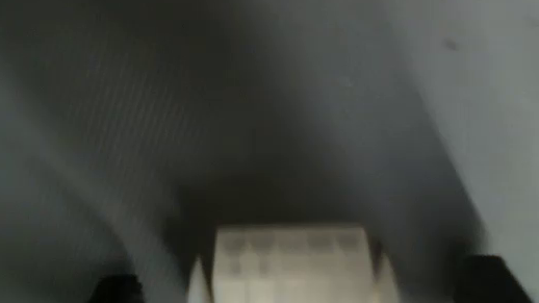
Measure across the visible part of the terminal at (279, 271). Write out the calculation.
True size: about 3.1 cm
Opposite edges: (193, 271), (393, 271)
Size in pixels = 393 - 193 = 200 px
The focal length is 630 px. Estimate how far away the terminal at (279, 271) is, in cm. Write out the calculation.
Distance from the camera = focal length * true size / size in pixels = 630 * 3.1 / 200 = 9.8 cm
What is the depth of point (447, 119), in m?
0.09
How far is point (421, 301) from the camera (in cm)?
11.1
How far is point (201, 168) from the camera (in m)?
0.10
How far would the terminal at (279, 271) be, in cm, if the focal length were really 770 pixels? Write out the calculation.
Distance from the camera = focal length * true size / size in pixels = 770 * 3.1 / 200 = 11.9 cm
